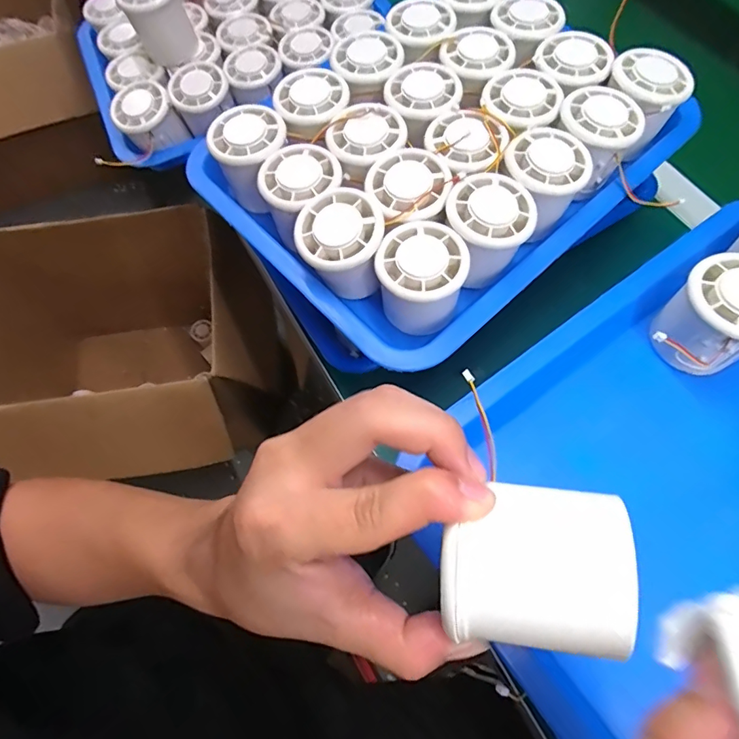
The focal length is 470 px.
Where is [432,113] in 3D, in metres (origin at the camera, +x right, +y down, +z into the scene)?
(0.045, -0.183, 0.337)

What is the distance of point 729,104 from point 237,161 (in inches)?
48.63

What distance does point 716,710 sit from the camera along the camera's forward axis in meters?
0.125

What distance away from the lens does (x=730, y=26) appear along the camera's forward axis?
3.179 feet

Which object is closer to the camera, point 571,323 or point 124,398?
point 571,323

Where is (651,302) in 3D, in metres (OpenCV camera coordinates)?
(0.182, -0.043, 0.304)

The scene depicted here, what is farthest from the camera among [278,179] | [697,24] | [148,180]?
[148,180]

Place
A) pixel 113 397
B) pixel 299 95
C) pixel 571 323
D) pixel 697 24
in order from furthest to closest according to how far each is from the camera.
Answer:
pixel 697 24, pixel 113 397, pixel 299 95, pixel 571 323

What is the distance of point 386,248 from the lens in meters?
0.295

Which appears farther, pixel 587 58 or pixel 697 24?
pixel 697 24

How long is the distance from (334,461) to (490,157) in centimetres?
25.1

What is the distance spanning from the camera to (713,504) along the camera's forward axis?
0.285 metres

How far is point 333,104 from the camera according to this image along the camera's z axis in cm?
35.0

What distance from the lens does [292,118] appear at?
353 millimetres

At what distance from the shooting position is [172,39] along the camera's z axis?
0.458 meters

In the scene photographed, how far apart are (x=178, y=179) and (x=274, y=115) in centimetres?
126.3

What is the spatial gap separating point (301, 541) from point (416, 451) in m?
0.050

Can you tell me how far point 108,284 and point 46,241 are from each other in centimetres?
14.4

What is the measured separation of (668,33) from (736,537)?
116.1 cm

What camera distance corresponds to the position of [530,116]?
0.329 m

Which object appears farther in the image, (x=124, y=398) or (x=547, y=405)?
(x=124, y=398)

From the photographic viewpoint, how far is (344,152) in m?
0.333

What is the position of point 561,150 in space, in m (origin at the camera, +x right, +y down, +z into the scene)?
(0.128, -0.146, 0.314)
